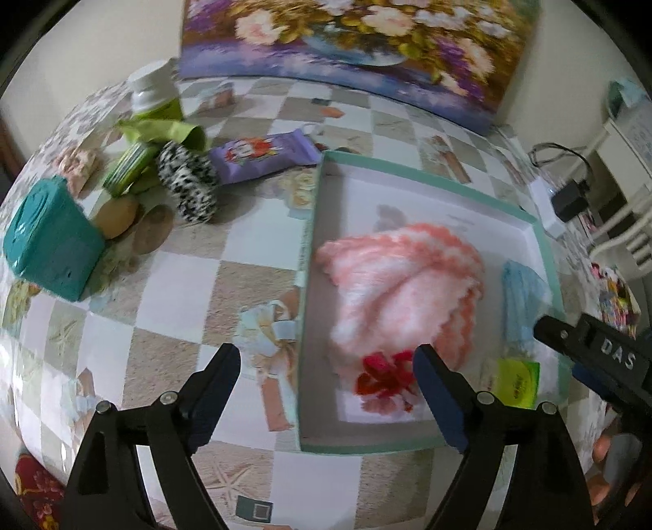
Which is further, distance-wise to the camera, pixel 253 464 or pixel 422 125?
pixel 422 125

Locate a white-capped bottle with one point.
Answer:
(152, 94)

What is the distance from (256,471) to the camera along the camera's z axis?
12.8cm

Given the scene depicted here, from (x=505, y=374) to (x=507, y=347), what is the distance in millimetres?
42

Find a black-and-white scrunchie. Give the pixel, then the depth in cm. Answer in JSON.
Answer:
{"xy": [188, 183], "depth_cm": 15.6}

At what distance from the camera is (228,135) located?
0.238 metres

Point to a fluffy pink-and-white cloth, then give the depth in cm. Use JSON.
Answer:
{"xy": [399, 281], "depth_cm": 15.7}

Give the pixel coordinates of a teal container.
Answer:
(49, 244)

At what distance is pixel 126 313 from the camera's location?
153mm

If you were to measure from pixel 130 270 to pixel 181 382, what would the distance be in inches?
4.15

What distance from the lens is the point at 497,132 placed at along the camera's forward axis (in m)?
0.379

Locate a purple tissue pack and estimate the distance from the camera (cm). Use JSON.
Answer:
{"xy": [261, 155], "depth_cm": 19.6}

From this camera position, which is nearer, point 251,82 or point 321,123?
point 321,123

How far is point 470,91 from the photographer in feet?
0.946

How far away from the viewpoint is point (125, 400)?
12.8 centimetres

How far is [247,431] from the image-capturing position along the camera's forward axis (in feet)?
0.459

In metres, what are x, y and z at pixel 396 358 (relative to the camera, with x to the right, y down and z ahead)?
(0.044, 0.049, 0.146)

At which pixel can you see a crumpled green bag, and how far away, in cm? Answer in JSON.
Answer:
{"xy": [162, 130], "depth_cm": 17.3}

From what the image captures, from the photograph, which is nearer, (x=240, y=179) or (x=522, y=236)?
(x=240, y=179)

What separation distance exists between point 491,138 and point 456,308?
44.2 cm

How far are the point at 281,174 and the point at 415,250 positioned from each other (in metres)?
0.148

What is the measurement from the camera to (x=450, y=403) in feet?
0.231

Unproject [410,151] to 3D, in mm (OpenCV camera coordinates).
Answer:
(108, -162, 270)
